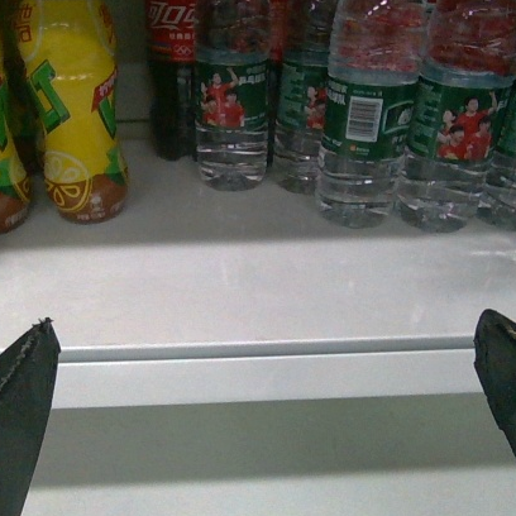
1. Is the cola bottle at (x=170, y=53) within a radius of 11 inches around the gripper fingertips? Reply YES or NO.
NO
